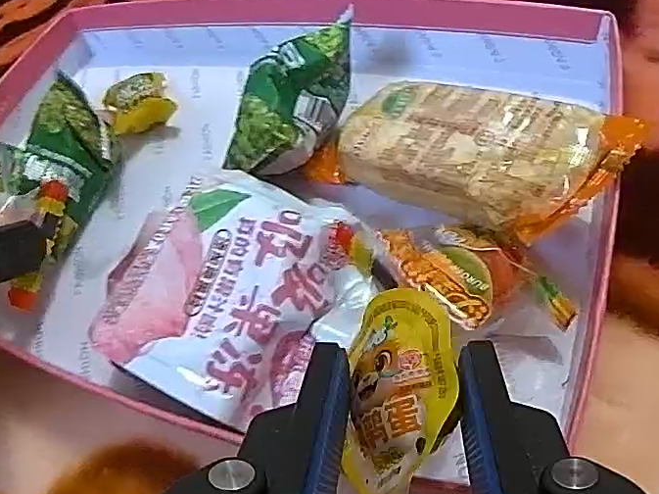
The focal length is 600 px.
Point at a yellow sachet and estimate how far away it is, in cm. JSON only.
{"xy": [401, 400], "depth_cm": 10.7}
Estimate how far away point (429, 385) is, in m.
0.108
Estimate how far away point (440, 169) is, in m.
0.174
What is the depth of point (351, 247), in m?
0.161
